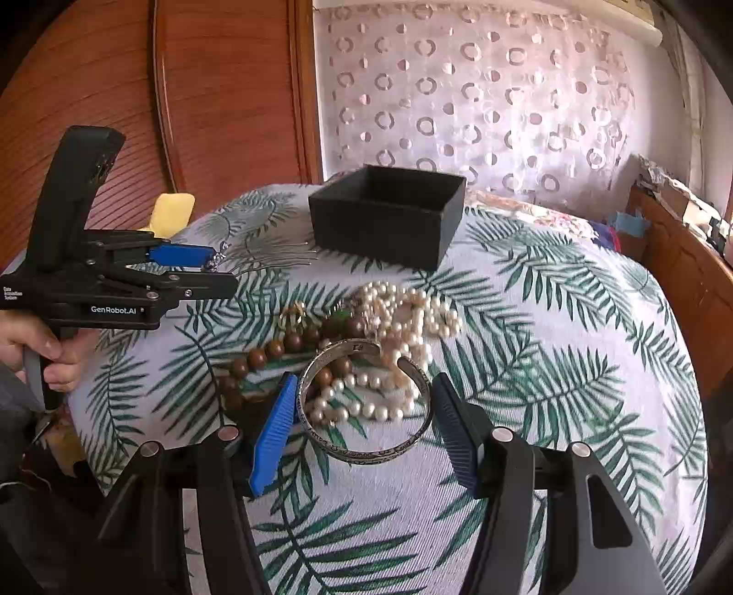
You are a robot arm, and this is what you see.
**Question:** Looking at this photo, what's the depth of pixel (459, 308)? Answer in a sentence.
**Answer:** Relative to the camera, pixel (459, 308) sits at a depth of 8.0 inches.

**Question:** If you measured from the camera, would pixel (237, 309) or pixel (553, 424) be closer? Answer in a sentence.
**Answer:** When pixel (237, 309) and pixel (553, 424) are compared by distance to the camera, the closer is pixel (553, 424).

**Question:** Where along the depth axis is pixel (450, 450), counting from the camera? Tell me briefly.
**Answer:** The photo places pixel (450, 450) at a depth of 3.5 inches.

**Question:** Compare pixel (314, 349) with pixel (184, 292): which one is closer to the camera? Answer in a sentence.
**Answer:** In the depth comparison of pixel (314, 349) and pixel (184, 292), the closer one is pixel (184, 292).

**Question:** What's the z-distance of pixel (440, 106) from the camera? Tell me briefly.
**Answer:** The depth at pixel (440, 106) is 60.8 inches.

**Question:** What's the straight distance from pixel (184, 292) over to pixel (440, 106)? Answer in a sentence.
**Answer:** The real-world distance between pixel (184, 292) and pixel (440, 106) is approximately 81.9 inches.

**Question:** If I drew a straight line from pixel (237, 309) to pixel (314, 349), how long would it be? Answer in a sentence.
**Answer:** The real-world distance between pixel (237, 309) and pixel (314, 349) is approximately 3.4 inches.

**Question:** Estimate how far pixel (553, 424) lies from pixel (450, 450) in the physical scene. Tell me briefly.
**Answer:** The distance from pixel (450, 450) to pixel (553, 424) is 3.5 inches.

